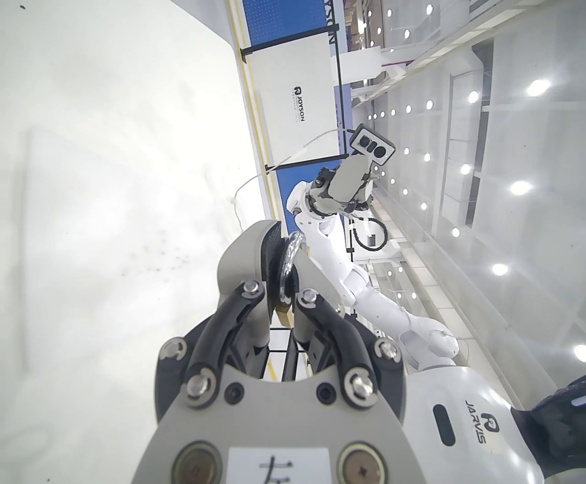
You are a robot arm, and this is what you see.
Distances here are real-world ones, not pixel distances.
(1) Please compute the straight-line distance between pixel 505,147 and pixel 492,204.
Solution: The distance is about 96.5 centimeters.
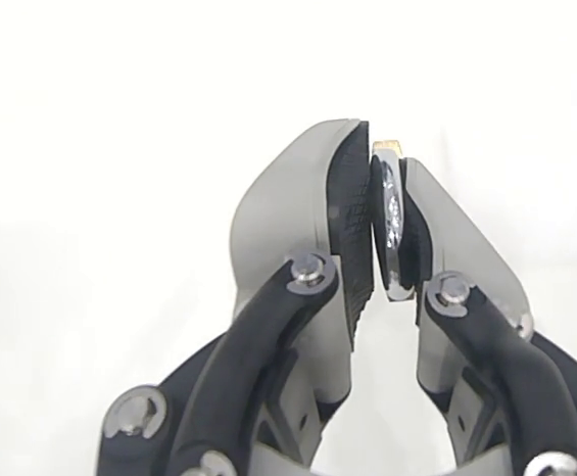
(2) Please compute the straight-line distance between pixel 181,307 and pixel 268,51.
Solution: The distance is about 10.8 centimeters.
